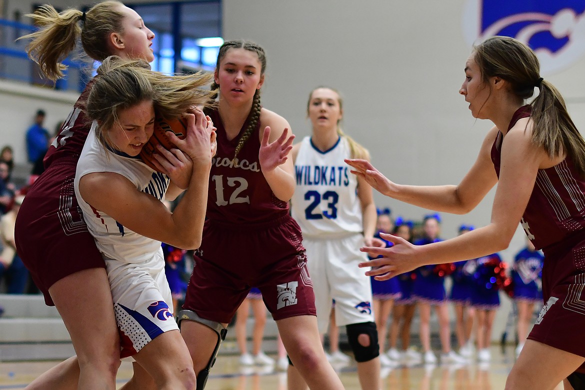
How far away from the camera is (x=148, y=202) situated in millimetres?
4585

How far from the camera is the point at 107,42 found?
5.61m

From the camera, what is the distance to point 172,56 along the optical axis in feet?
107

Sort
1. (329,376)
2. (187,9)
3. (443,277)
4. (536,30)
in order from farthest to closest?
(187,9) → (536,30) → (443,277) → (329,376)

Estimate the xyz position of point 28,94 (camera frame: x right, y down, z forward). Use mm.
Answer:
(-4779, -1826, 23927)

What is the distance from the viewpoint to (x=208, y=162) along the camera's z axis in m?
4.68

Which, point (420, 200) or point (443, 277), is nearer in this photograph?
point (420, 200)

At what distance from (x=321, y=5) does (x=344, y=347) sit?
8.38 meters

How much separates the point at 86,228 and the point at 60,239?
13cm

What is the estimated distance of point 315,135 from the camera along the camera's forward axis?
10.1 m

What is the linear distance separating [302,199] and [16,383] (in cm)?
256

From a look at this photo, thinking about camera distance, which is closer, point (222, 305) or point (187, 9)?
point (222, 305)

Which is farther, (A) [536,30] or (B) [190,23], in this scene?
(B) [190,23]

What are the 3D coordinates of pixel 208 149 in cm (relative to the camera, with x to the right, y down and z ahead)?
(-30, -16, 472)

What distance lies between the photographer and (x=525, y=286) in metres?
17.1

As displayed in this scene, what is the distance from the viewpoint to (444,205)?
5.74m

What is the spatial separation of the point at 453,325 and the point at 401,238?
667 inches

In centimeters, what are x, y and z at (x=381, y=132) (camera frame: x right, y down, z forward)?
(160, -112, 2366)

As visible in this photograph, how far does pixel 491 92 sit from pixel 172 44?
28.5 m

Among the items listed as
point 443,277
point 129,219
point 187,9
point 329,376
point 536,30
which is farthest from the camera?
point 187,9

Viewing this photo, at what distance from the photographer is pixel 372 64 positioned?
23849mm

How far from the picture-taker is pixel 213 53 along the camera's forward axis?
35441 millimetres

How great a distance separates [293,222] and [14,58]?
20.3 metres
